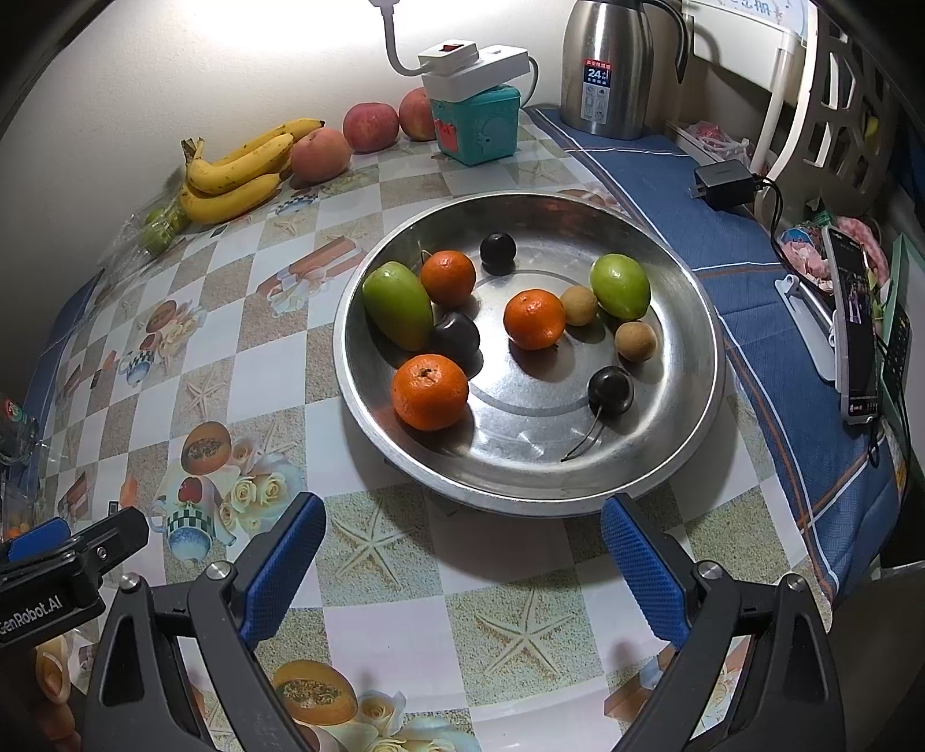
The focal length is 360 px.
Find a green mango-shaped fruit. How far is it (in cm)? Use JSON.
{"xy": [396, 301], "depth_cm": 19.7}
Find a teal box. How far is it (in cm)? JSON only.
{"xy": [477, 129], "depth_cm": 28.5}
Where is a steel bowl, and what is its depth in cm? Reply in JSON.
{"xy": [528, 413], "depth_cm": 19.9}
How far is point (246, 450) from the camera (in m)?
0.203
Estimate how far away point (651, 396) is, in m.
0.194
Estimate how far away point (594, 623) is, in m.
0.142
